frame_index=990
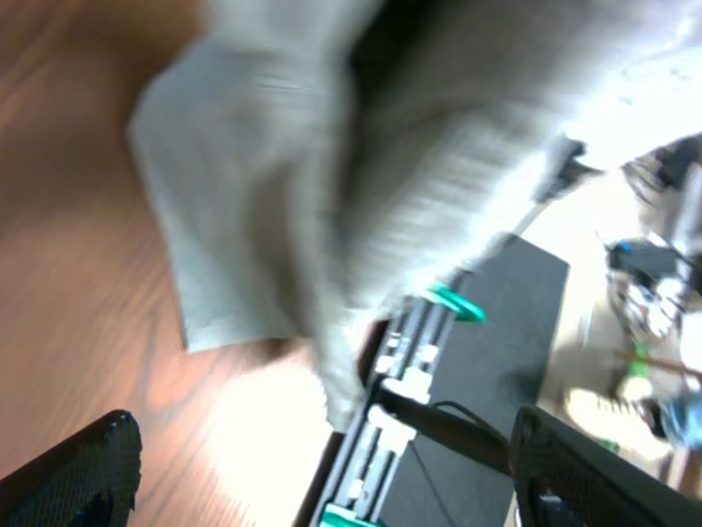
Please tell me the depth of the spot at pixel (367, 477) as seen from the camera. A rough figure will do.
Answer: The spot at pixel (367, 477) sits 45 cm from the camera.
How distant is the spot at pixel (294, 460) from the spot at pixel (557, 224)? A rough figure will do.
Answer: The real-world distance between the spot at pixel (557, 224) and the spot at pixel (294, 460) is approximately 140 cm.
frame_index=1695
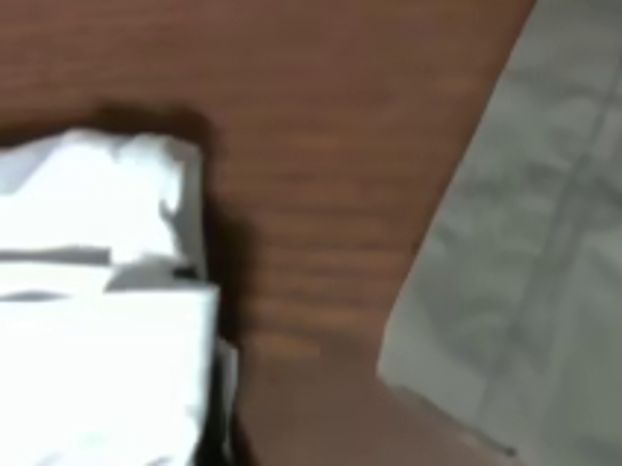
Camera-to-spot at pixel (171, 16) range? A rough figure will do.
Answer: The depth of the spot at pixel (171, 16) is 38 cm.
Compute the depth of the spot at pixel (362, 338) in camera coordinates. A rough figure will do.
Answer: The range from the camera to the spot at pixel (362, 338) is 35 cm.
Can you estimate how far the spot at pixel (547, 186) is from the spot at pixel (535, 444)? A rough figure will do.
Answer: Straight-line distance, the spot at pixel (535, 444) to the spot at pixel (547, 186): 9 cm.
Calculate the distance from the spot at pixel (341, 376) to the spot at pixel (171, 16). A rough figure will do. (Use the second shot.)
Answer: A string stretched from the spot at pixel (341, 376) to the spot at pixel (171, 16) would measure 15 cm.
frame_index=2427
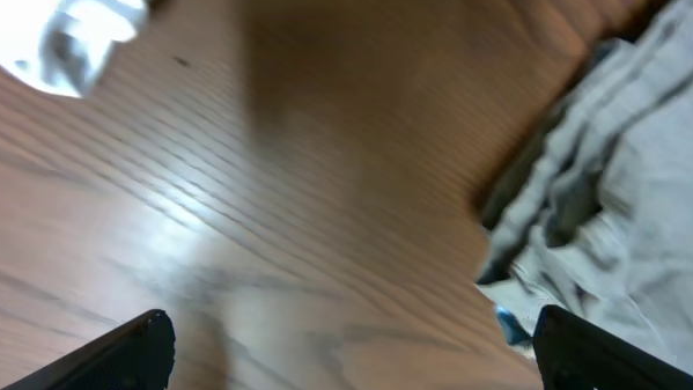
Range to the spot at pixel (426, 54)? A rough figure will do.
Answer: Relative to the camera, the spot at pixel (426, 54) sits at a depth of 20 cm.
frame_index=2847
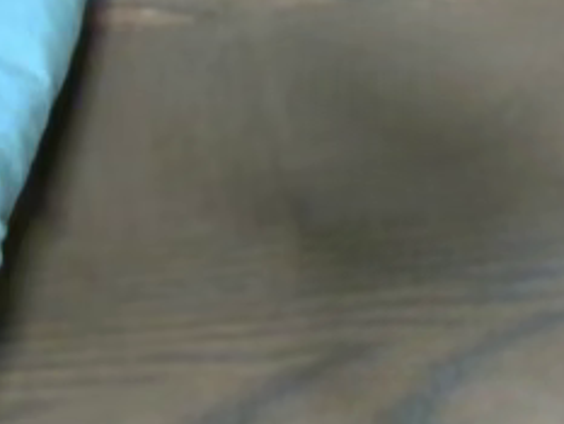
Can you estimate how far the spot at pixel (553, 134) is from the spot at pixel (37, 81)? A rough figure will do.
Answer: The estimated distance from the spot at pixel (553, 134) to the spot at pixel (37, 81) is 23 cm.
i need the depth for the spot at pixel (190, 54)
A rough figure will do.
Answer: The camera sees the spot at pixel (190, 54) at a depth of 42 cm.
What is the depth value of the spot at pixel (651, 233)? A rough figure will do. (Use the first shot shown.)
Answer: The photo places the spot at pixel (651, 233) at a depth of 172 cm.
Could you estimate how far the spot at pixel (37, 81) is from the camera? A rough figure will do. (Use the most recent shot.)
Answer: The spot at pixel (37, 81) has a depth from the camera of 37 cm.
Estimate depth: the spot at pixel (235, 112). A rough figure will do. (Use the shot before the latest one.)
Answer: The spot at pixel (235, 112) is at a depth of 19 cm.
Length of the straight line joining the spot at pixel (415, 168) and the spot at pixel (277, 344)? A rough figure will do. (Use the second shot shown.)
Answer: The distance separating the spot at pixel (415, 168) and the spot at pixel (277, 344) is roughly 8 cm.
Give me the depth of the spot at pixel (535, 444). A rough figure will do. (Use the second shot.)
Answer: From where the picture was taken, the spot at pixel (535, 444) is about 32 cm away.
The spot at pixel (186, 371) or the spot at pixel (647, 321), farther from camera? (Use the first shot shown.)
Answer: Given the spot at pixel (186, 371) and the spot at pixel (647, 321), the farther one from the lens is the spot at pixel (647, 321).
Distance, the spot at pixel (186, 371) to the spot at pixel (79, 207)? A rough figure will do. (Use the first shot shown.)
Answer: The straight-line distance between the spot at pixel (186, 371) and the spot at pixel (79, 207) is 17 cm.
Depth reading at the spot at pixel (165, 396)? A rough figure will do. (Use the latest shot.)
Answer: The photo places the spot at pixel (165, 396) at a depth of 36 cm.
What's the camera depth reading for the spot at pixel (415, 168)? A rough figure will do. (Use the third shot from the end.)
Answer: The spot at pixel (415, 168) sits 34 cm from the camera.
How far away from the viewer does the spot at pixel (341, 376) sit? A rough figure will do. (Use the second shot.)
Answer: From the look of it, the spot at pixel (341, 376) is 35 cm from the camera.
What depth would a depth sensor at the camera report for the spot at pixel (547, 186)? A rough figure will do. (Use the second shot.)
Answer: Relative to the camera, the spot at pixel (547, 186) sits at a depth of 33 cm.
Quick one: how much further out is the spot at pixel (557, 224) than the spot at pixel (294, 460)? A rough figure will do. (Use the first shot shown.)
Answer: From the camera, the spot at pixel (557, 224) is more distant than the spot at pixel (294, 460) by 116 cm.
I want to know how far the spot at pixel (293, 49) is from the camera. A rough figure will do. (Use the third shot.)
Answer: The spot at pixel (293, 49) sits 18 cm from the camera.
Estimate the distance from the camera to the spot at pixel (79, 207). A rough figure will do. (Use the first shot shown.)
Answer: The range from the camera to the spot at pixel (79, 207) is 40 cm.
